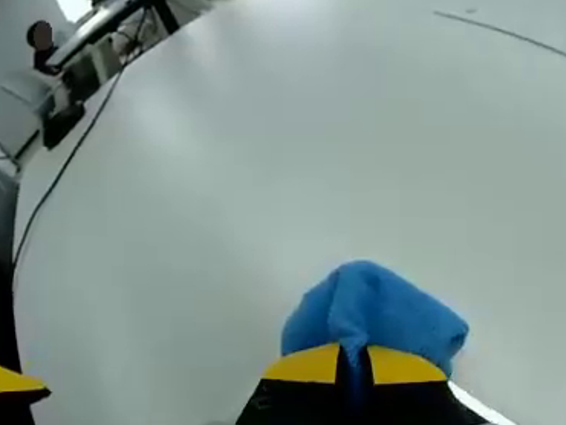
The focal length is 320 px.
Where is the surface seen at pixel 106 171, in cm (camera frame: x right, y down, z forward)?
(-19.2, -4.1, 30.9)

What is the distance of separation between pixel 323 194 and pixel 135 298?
0.144m

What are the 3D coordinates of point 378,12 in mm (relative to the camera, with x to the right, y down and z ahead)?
(106, -241, 323)

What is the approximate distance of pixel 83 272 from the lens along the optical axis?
0.235m

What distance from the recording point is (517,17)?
0.806ft

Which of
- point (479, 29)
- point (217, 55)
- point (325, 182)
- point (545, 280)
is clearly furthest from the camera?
point (217, 55)

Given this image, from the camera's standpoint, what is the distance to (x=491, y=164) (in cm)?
16.1

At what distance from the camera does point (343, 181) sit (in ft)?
0.631

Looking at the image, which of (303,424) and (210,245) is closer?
(303,424)

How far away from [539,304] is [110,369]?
0.249 m

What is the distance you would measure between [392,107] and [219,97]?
0.175 m

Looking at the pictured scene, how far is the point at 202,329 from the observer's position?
0.169 m

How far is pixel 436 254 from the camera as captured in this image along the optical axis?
0.146m

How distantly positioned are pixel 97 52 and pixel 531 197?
2.114 m

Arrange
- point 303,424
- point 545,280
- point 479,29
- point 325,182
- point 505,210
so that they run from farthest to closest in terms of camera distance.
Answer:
point 479,29
point 325,182
point 505,210
point 545,280
point 303,424

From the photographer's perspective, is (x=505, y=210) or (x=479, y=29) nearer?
(x=505, y=210)

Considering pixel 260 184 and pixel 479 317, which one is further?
pixel 260 184

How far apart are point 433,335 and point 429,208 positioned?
0.081m

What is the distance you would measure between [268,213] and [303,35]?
24.7cm

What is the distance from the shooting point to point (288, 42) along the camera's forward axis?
0.336 m

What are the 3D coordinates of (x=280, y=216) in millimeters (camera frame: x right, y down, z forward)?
(-1, 2, 193)

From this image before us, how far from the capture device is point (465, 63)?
221mm

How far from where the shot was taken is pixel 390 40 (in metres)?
0.274
